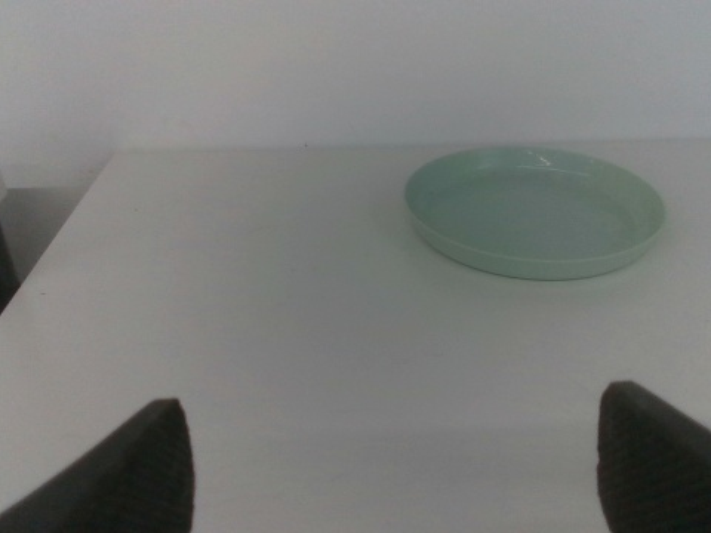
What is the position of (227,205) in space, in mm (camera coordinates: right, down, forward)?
(-101, -49, 537)

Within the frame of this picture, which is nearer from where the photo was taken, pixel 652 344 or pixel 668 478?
pixel 668 478

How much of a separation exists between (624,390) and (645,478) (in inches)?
0.65

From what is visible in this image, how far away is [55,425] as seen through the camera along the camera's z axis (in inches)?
13.25

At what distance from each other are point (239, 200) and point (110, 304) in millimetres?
153

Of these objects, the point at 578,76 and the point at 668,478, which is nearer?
the point at 668,478

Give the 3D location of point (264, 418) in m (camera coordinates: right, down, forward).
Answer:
(-0.045, 0.075, 0.334)

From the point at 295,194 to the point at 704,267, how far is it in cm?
30.9

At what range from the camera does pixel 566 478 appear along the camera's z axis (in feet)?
0.962

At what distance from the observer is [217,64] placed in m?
0.593

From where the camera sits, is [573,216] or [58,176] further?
[58,176]

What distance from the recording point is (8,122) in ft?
2.045

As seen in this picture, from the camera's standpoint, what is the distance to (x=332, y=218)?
514 millimetres

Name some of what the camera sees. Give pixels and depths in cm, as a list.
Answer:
- mint green bowl (538, 210): 50.6 cm

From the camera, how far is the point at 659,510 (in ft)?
0.310

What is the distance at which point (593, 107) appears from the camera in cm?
60.9

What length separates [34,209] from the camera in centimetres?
67.0

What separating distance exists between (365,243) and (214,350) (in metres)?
0.144
